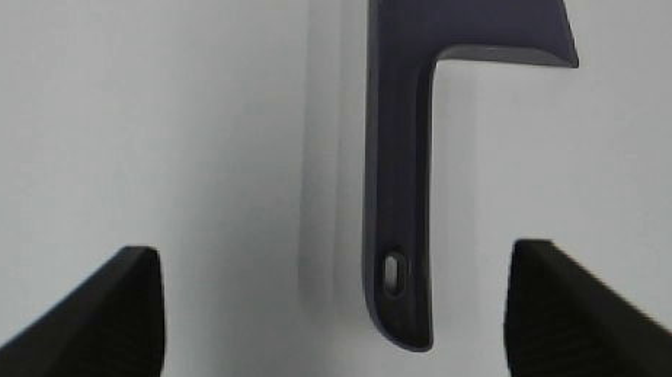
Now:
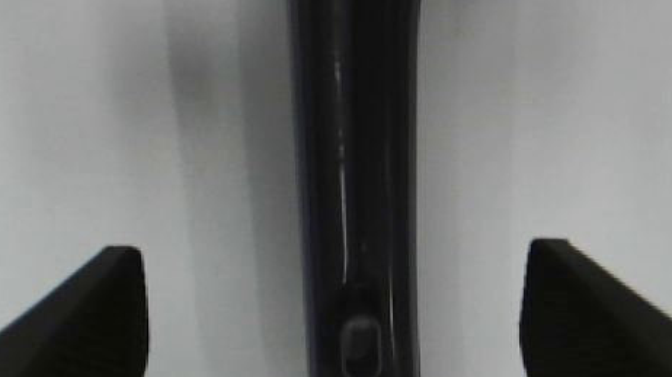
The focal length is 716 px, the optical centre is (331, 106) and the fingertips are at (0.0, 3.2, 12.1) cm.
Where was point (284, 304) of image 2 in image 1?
[347, 255]
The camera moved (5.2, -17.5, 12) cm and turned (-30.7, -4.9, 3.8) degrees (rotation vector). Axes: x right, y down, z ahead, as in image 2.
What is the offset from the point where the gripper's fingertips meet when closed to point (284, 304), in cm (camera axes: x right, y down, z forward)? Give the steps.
Match in image 1: (347, 255)
Lens distortion: small
With the camera's turn undone = (347, 255) rotated by (30.7, 4.9, -3.8) degrees = (409, -144)
Shift in y = -144 - 304 = -448 px
Pixels from centre = -144 - 106 = -250 px
Depth = (focal length * move down - pixels from centre * move ahead) / shift = (716 * (-17.5) - (-250) * 12) / (-448) = (-12530 - (-3000)) / (-448) = -9530 / (-448) = 21.3 cm
Right of the camera = (x - centre x) * depth / focal length = (284 - 331) * 21.3 / 716 = -1.4 cm
Down from the camera = (y - centre y) * depth / focal length = (304 - 106) * 21.3 / 716 = 5.9 cm
From the fingertips = (right, down, depth) - fingertips = (-1.4, 5.9, 21.3) - (0.0, 3.2, 12.1) = (-1.4, 2.7, 9.2) cm
Between the fingers? no
